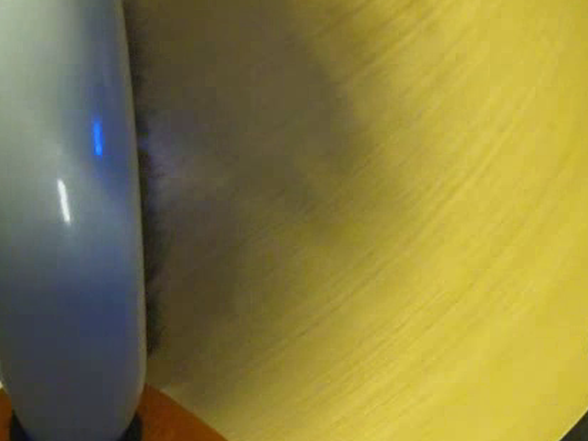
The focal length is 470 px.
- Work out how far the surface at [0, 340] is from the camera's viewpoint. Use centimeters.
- Around 8.2 centimeters
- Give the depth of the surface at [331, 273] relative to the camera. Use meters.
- Around 0.157 meters
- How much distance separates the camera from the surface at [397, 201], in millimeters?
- Around 158 millimeters
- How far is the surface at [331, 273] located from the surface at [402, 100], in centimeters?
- Around 6.6 centimeters
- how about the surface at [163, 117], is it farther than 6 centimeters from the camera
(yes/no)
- Yes
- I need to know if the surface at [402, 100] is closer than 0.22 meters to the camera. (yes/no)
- Yes
